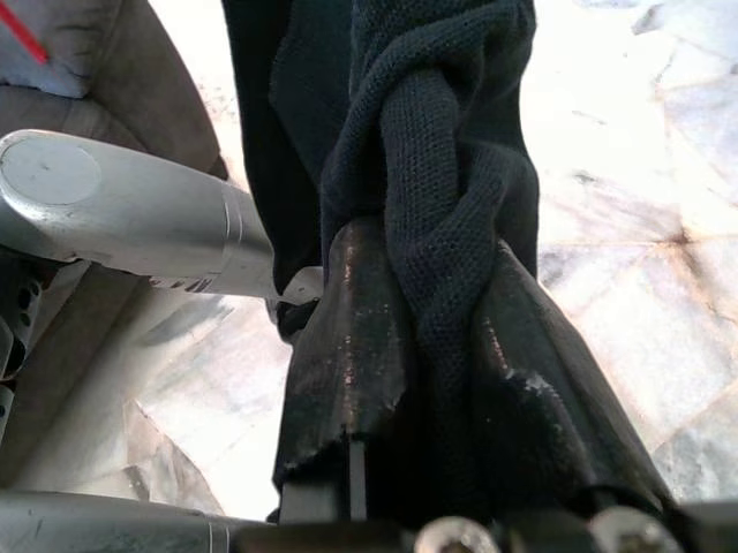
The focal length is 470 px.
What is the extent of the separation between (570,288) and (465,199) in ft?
2.638

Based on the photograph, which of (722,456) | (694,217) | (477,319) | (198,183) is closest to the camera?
(477,319)

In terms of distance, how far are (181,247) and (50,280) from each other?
0.077 m

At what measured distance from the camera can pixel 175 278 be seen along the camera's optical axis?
0.330 meters

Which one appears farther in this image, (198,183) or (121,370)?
(121,370)

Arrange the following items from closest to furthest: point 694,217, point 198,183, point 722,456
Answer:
point 198,183
point 722,456
point 694,217

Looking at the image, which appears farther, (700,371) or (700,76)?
(700,76)

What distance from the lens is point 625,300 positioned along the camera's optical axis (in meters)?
0.764

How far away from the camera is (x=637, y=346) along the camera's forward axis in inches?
28.71

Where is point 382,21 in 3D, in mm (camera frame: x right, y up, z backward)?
(2, 38, -72)

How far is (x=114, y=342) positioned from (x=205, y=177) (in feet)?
2.759

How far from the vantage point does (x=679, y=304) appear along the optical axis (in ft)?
2.428

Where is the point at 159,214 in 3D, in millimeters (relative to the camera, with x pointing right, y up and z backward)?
(-133, 34, -294)

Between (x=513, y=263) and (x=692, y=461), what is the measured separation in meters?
0.772

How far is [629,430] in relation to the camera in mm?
74

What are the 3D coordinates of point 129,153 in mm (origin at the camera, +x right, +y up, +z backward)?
(-156, 75, -300)

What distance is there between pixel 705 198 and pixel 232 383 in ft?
3.039

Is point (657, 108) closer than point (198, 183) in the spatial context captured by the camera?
No

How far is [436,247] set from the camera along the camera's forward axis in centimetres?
6.3

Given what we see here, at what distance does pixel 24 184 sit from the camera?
0.819ft

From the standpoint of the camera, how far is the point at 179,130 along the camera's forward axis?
0.925m

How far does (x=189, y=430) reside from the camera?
881 mm

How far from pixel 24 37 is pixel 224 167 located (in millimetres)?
493
